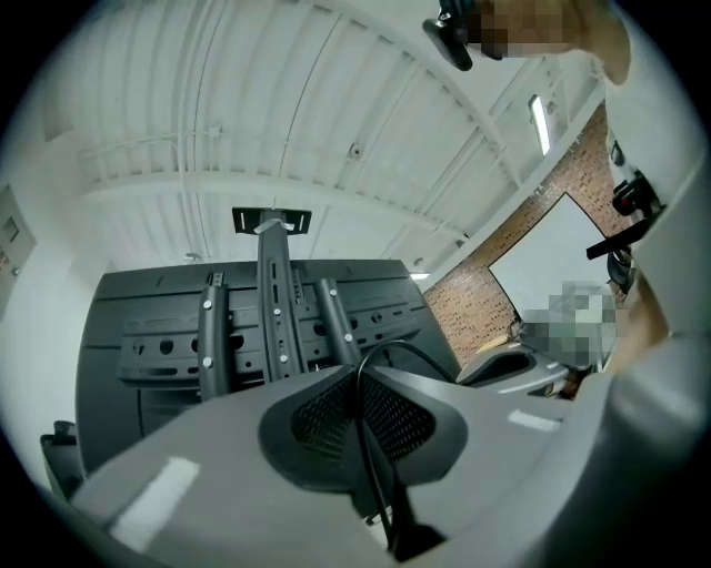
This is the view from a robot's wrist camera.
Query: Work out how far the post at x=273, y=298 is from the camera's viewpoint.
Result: From the lens, the post at x=273, y=298 is about 32 cm away.
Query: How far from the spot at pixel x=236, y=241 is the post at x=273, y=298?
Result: A string stretched from the post at x=273, y=298 to the spot at pixel x=236, y=241 would measure 185 cm.
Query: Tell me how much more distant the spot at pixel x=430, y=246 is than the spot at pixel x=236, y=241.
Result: Depth-wise, the spot at pixel x=430, y=246 exceeds the spot at pixel x=236, y=241 by 152 cm.
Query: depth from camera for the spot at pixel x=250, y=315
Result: The camera sees the spot at pixel x=250, y=315 at a depth of 28 cm.
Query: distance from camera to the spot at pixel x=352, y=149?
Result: Looking through the camera, the spot at pixel x=352, y=149 is about 127 cm away.
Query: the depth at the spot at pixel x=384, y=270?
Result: The depth of the spot at pixel x=384, y=270 is 66 cm.
